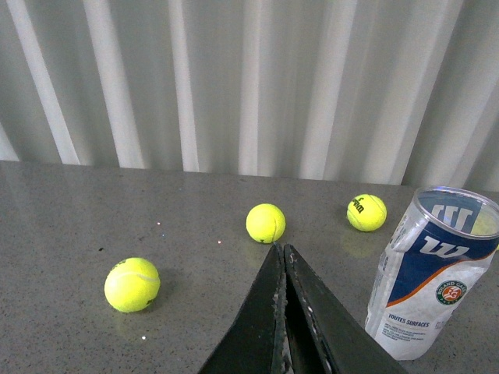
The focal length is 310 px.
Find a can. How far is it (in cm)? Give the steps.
Position in the image: (440, 248)
Edges: (385, 248), (467, 292)
Apparent size = √((467 − 385)² + (292 − 248)²) = 93 px
Actual size ≈ 8.6 cm
Distance = focal length × actual size / apparent size = 310 × 8.6 / 93 = 28.7 cm
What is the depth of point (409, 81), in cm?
61.6
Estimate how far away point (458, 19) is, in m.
0.578
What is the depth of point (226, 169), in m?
0.764
